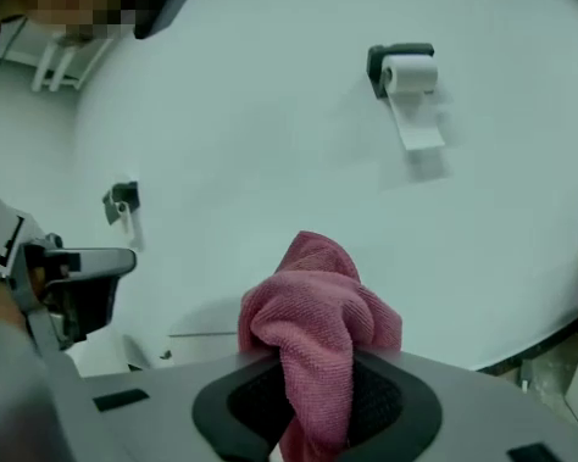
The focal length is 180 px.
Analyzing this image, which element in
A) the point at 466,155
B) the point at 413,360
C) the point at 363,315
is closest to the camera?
the point at 413,360

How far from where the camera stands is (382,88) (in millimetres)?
365

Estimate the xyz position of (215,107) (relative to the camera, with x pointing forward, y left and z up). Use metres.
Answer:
(0.557, 0.255, 0.410)

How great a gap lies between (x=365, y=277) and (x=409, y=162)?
1.064 ft

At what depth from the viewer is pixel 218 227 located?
58.8 cm

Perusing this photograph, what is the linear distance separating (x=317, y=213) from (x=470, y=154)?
0.453 m

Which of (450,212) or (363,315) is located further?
(450,212)

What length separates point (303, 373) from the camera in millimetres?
71

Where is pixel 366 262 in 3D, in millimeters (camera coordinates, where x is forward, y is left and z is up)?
(451, -203, -83)

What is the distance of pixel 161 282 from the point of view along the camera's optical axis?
28.34 inches

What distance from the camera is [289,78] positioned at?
471mm

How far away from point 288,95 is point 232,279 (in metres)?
0.587

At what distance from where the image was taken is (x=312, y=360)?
2.78 inches

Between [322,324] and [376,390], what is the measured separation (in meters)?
0.038

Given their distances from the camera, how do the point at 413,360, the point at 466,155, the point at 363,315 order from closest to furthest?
the point at 413,360 < the point at 363,315 < the point at 466,155

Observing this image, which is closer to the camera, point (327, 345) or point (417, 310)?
point (327, 345)

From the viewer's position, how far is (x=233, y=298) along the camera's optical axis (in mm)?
601

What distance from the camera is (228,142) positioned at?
0.549 m

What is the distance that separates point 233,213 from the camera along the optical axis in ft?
1.856

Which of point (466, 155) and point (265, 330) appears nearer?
point (265, 330)

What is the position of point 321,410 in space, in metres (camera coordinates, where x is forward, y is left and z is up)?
(0.064, -0.012, -0.086)

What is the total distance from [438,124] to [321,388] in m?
0.585

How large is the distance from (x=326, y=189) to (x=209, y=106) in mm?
499
